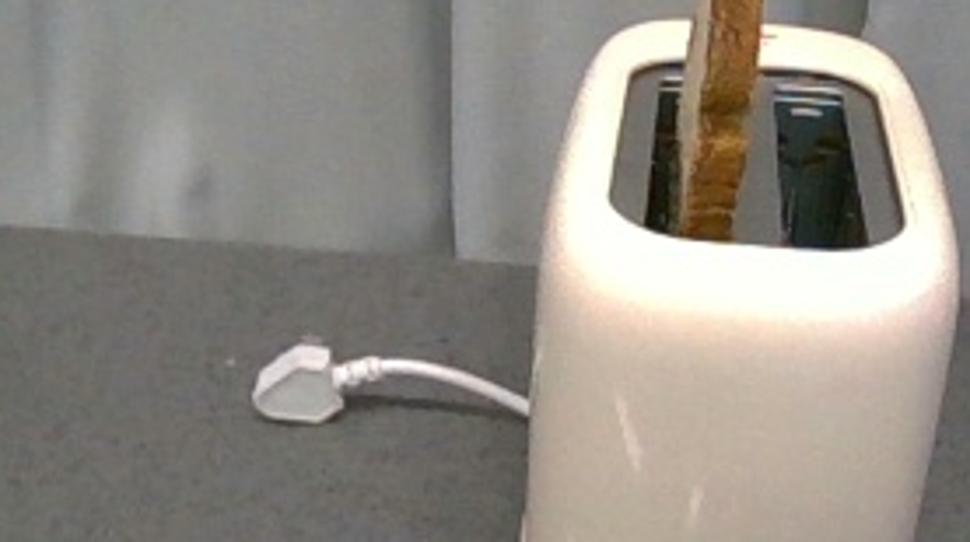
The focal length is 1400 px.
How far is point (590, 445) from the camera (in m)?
0.423
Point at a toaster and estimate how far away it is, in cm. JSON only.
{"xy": [737, 417], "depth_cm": 40.7}
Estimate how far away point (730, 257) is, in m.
0.396
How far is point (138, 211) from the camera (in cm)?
73.9
